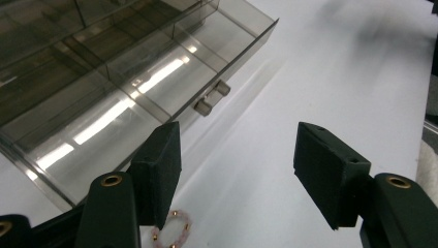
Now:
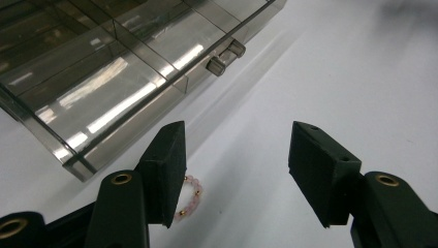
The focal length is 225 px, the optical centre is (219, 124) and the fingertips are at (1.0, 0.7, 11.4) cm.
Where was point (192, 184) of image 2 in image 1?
[181, 218]
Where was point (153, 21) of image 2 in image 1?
[144, 60]
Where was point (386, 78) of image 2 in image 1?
[362, 105]
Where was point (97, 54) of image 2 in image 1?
[91, 95]
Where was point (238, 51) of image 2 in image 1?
[223, 90]
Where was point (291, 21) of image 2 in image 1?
[275, 51]
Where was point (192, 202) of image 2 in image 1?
[181, 235]
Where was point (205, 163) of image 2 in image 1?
[193, 196]
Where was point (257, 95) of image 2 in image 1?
[242, 127]
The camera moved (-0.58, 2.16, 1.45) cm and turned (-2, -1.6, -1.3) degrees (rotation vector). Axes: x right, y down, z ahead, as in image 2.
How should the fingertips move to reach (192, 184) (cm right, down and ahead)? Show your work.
Match in image 1: (181, 218)
Lens distortion: small
With the camera's turn undone = (181, 218) rotated by (2, 1.6, 1.3) degrees = (186, 208)
Disparity in y = 208 - 184 = 24 px
Pixels from centre = 208 - 124 = 84 px
Depth = (focal length · move down - pixels from centre · move ahead) / disparity = (225 · 2.16 - 84 · 1.45) / 24 = (486 - 121.8) / 24 = 364.2 / 24 = 15.2 cm
Right of the camera = (x - centre x) · depth / focal length = (192 - 219) · 15.2 / 225 = -1.8 cm
Down from the camera = (y - centre y) · depth / focal length = (184 - 124) · 15.2 / 225 = 4.1 cm
From the fingertips = (right, down, depth) - fingertips = (-1.8, 4.1, 15.2) - (1.0, 0.7, 11.4) = (-2.8, 3.4, 3.8) cm
Between the fingers? no
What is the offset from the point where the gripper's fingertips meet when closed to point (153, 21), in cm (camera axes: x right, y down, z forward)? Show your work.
Match in image 1: (144, 60)
Lens distortion: small
With the camera's turn undone = (144, 60) rotated by (2, 1.6, 1.3) degrees = (152, 50)
Disparity in y = 50 - 21 = 29 px
Pixels from centre = 50 - 124 = -74 px
Depth = (focal length · move down - pixels from centre · move ahead) / disparity = (225 · 2.16 - (-74) · 1.45) / 29 = (486 - (-107.3)) / 29 = 593.3 / 29 = 20.5 cm
Right of the camera = (x - centre x) · depth / focal length = (153 - 219) · 20.5 / 225 = -6.0 cm
Down from the camera = (y - centre y) · depth / focal length = (21 - 124) · 20.5 / 225 = -9.4 cm
From the fingertips = (right, down, depth) - fingertips = (-6.0, -9.4, 20.5) - (1.0, 0.7, 11.4) = (-7.0, -10.1, 9.1) cm
Between the fingers? no
